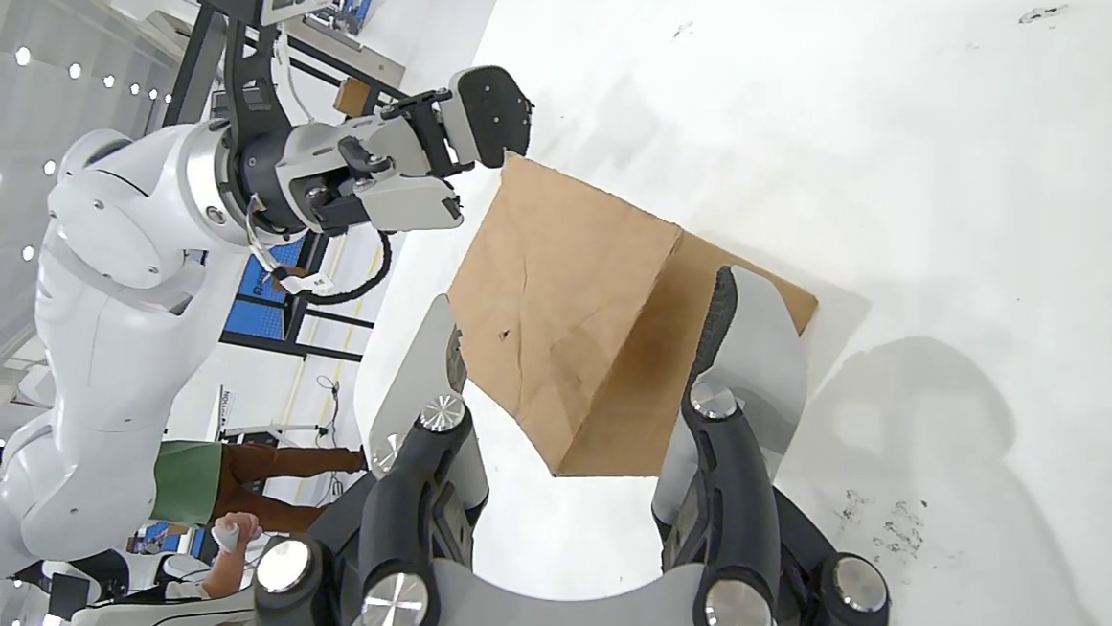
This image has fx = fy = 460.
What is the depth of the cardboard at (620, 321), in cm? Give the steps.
Physical span ≈ 7.9 cm
Opposite edges: (551, 471), (667, 222)
Apparent span = √((667 - 551)² + (471 - 222)²) = 275 px
Distance from the camera = focal length × physical span / apparent span = 460 × 7.9 / 275 = 13.2 cm
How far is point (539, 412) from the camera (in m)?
0.144
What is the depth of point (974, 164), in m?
0.134
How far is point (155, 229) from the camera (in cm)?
25.0
